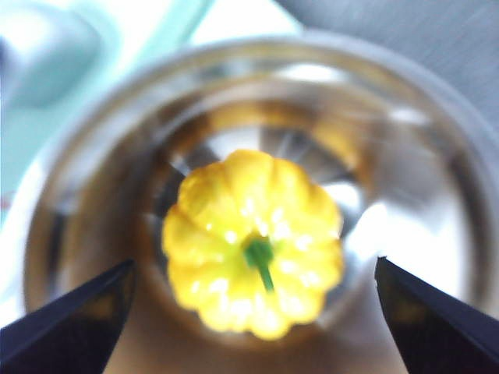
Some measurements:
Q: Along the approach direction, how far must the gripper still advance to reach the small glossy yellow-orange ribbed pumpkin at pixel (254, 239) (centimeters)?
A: 1.5 centimeters
